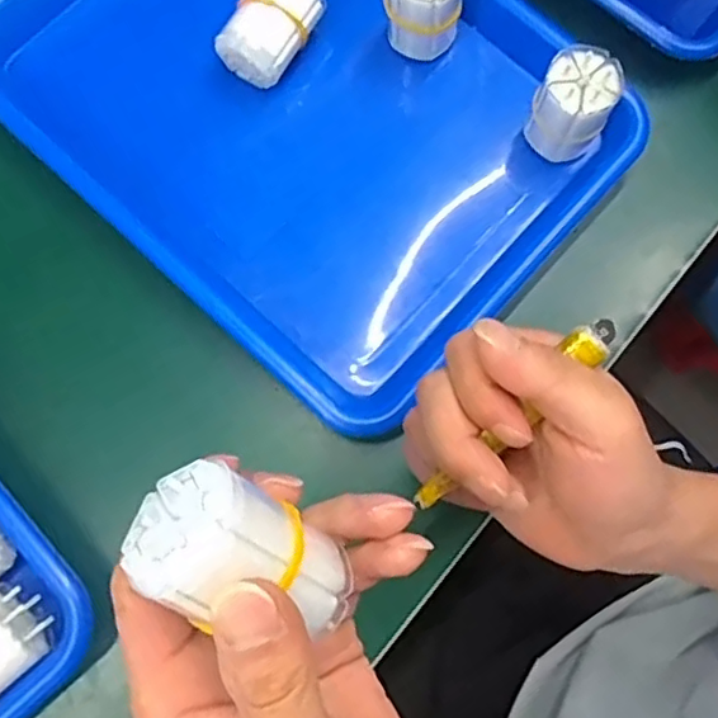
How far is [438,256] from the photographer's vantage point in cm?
41.7

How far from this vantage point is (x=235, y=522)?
8.13 inches

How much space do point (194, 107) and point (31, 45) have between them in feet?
0.318

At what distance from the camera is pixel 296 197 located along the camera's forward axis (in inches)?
17.09

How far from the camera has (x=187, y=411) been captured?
426 mm

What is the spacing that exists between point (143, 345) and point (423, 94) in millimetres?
218

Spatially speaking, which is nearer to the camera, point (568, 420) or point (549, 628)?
point (568, 420)

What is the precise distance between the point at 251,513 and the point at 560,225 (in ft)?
0.846

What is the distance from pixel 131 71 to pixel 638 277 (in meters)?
0.347

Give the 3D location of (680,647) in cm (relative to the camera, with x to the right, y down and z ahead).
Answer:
(18.9, 16.8, 43.9)

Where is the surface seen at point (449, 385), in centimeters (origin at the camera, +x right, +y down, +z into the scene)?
(3.6, 1.0, 28.9)

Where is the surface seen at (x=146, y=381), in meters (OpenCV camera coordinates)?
(-0.117, 0.011, 0.421)

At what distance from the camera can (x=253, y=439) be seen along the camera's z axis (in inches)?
16.92

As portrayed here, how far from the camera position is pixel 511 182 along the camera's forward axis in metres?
0.417

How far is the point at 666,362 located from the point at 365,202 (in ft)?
2.825

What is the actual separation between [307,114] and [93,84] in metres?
0.125

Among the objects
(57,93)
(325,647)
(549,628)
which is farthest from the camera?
(549,628)

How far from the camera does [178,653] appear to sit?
8.97 inches

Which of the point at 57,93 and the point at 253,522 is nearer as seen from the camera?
the point at 253,522

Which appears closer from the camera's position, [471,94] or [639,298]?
[471,94]

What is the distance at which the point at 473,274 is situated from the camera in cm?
40.1

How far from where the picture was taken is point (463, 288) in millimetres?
398

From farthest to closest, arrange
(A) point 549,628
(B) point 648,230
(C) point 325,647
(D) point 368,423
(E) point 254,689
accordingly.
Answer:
1. (A) point 549,628
2. (B) point 648,230
3. (D) point 368,423
4. (C) point 325,647
5. (E) point 254,689
